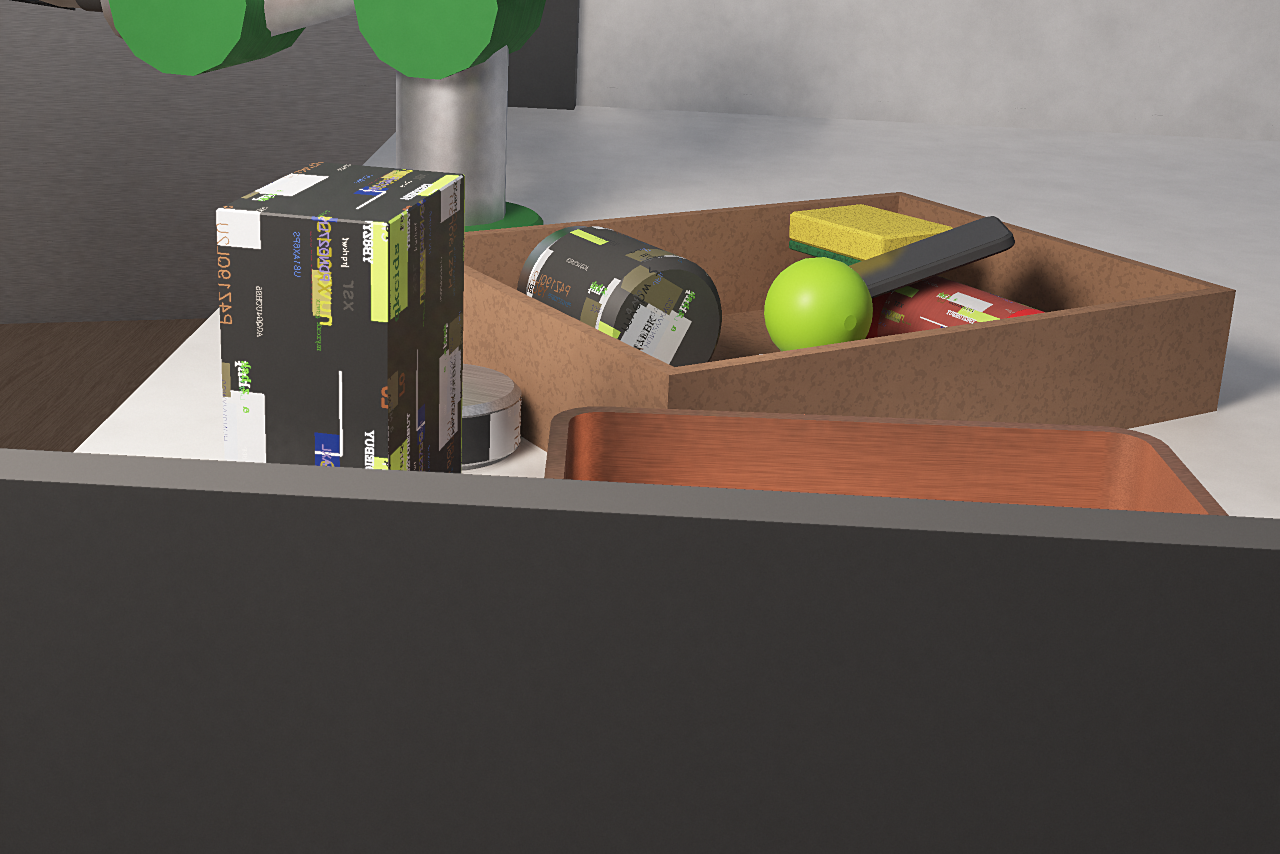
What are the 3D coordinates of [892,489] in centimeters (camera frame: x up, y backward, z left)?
(-2.8, -80.3, -11.5)

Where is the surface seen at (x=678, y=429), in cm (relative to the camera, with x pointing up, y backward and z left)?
(-0.1, -79.2, -1.7)

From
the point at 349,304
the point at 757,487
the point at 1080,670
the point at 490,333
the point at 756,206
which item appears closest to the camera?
the point at 1080,670

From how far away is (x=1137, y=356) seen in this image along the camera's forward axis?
1004 mm

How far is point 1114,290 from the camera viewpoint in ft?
3.613

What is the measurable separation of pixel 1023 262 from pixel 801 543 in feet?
2.619

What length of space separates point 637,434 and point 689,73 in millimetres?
1323

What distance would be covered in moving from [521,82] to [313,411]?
142.8cm

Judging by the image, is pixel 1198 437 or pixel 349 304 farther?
pixel 1198 437

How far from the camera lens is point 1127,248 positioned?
147.2 cm

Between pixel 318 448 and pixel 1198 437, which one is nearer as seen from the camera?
pixel 318 448

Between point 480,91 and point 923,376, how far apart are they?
478 millimetres

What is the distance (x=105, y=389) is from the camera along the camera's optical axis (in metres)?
3.846

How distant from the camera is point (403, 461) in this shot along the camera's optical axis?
671 mm

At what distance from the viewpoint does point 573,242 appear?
1037 mm

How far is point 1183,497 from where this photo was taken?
28.88 inches

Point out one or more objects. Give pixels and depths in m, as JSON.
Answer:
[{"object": "sponge", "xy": [855, 232], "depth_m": 1.124}]

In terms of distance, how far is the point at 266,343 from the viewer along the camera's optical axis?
2.118 ft
